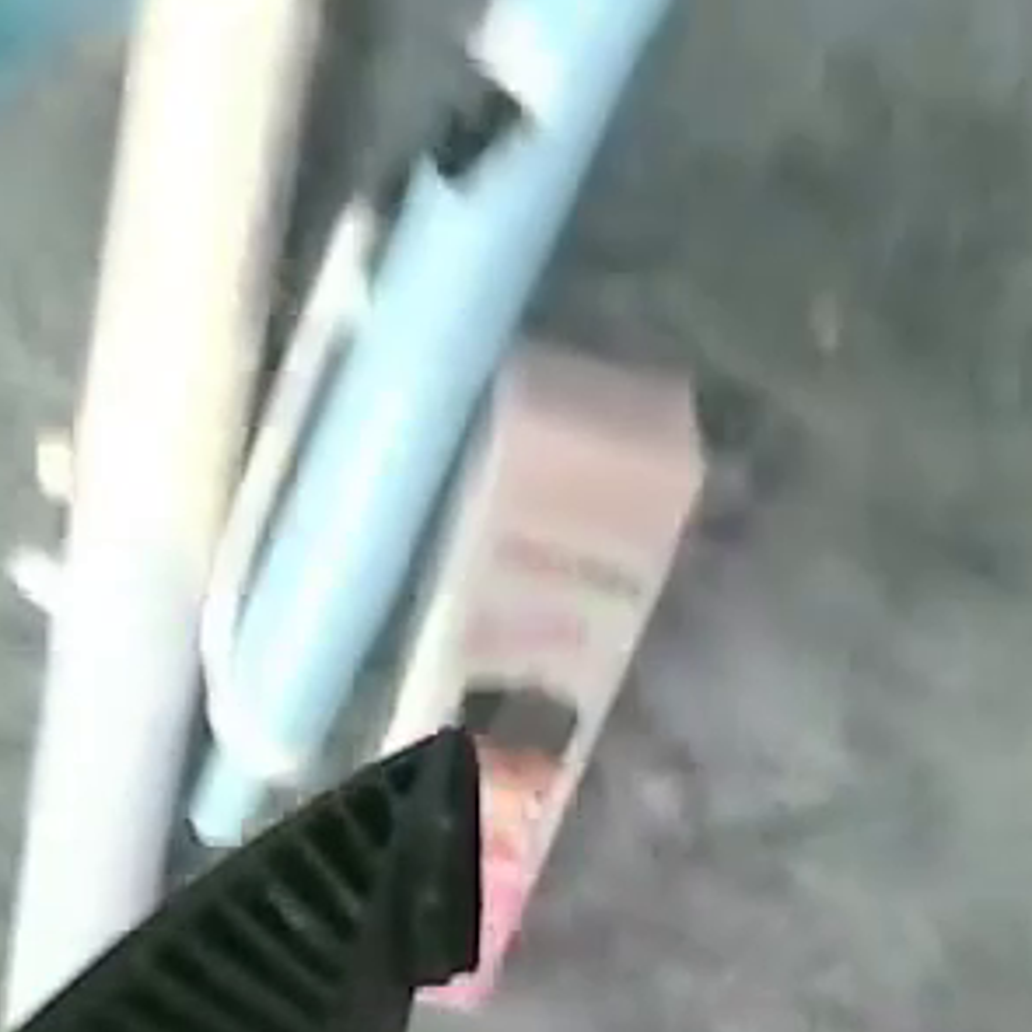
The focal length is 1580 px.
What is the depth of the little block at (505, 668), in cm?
13.0
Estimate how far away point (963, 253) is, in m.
0.13
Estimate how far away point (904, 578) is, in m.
0.14
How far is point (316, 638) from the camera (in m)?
0.13
